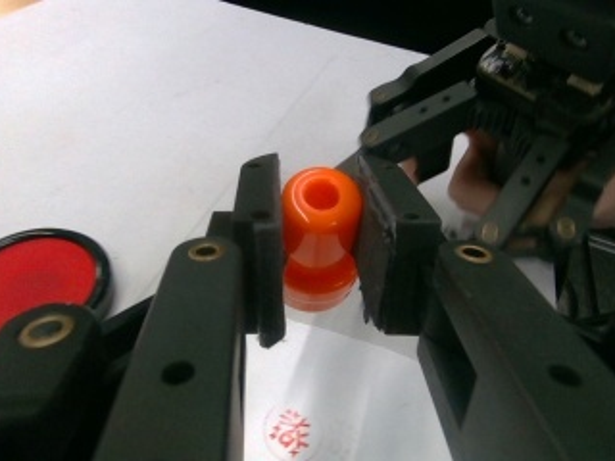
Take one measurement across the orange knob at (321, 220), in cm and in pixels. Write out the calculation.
Physical size: about 3.8 cm
Edge pixels: (321, 168), (321, 310)
Size in pixels = 310 - 168 = 142 px
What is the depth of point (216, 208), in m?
0.248
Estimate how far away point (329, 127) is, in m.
0.320
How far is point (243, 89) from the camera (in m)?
0.345
